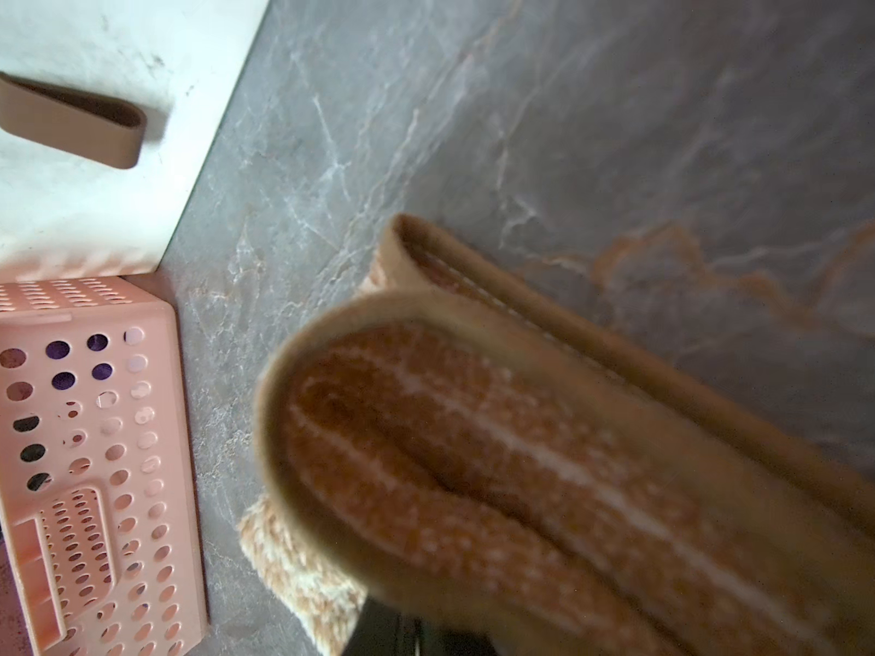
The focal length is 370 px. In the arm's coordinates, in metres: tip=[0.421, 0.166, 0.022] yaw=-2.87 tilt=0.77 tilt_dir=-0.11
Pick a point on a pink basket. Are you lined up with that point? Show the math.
Pink basket: pixel (67, 349)
Where the gripper would land if it went straight down: (442, 510)
Offset right in the image ≈ -0.189 m
Offset up in the image ≈ 0.019 m
Image right, in the arm's axes = (cos(yaw), sin(yaw)) = (cos(-2.87), sin(-2.87)) = (-0.963, -0.268)
Image up, in the arm's axes = (-sin(yaw), cos(yaw)) = (0.268, -0.963)
Move = offset right × image right + offset up × image up = -0.189 × (-0.963, -0.268) + 0.019 × (0.268, -0.963) = (0.187, 0.032) m
Target = tip + move = (0.421, 0.166) + (0.187, 0.032) = (0.608, 0.198) m
Length of the move = √(0.187² + 0.032²) = 0.190 m
Lined up (within 0.02 m)? 0.190 ≥ 0.02, so no
